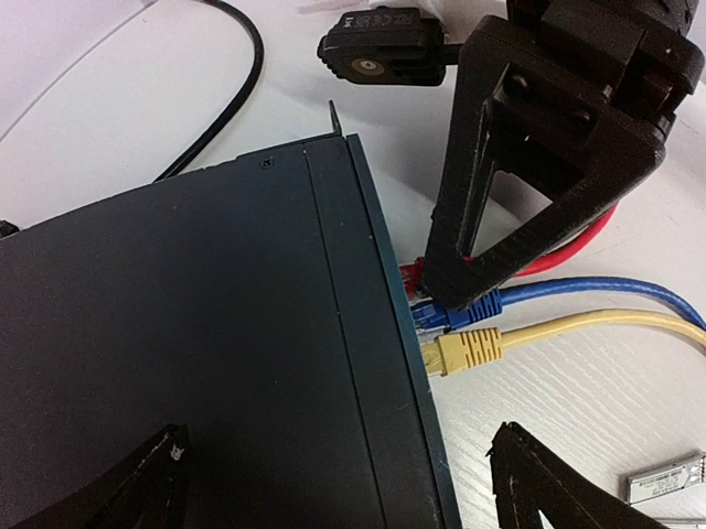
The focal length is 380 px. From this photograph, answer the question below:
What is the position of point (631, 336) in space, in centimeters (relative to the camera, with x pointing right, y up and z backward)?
(13.5, -3.7, -13.8)

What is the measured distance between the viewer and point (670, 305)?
0.14 m

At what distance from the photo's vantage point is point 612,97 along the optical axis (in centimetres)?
7.6

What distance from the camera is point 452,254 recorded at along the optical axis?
0.11 meters

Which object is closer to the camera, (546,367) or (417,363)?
(417,363)

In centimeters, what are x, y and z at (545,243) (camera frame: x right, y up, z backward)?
(5.7, 0.4, -9.5)

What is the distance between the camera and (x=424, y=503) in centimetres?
8.7

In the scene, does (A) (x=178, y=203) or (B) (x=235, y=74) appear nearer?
(A) (x=178, y=203)

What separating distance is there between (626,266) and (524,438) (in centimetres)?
12.5

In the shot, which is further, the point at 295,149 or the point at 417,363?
the point at 295,149

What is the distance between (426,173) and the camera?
177mm

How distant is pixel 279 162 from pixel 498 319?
0.11 meters

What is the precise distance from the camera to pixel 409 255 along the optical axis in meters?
0.16

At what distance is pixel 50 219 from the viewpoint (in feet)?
0.43

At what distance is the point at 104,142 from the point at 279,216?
0.558 feet

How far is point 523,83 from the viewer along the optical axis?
0.295 ft

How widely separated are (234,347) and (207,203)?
52mm
